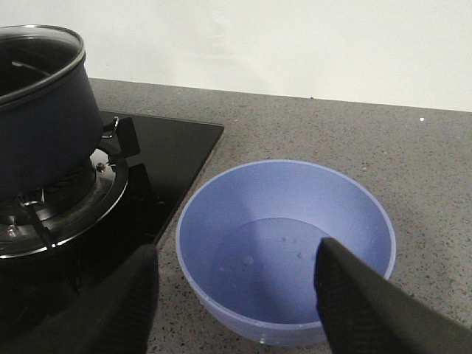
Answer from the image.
To reach the light-blue bowl at (x=251, y=228), the pot at (x=51, y=128) would have to move horizontally in the image, toward the right.
In image terms, the vertical direction the pot at (x=51, y=128) must move to reach the light-blue bowl at (x=251, y=228) is down.
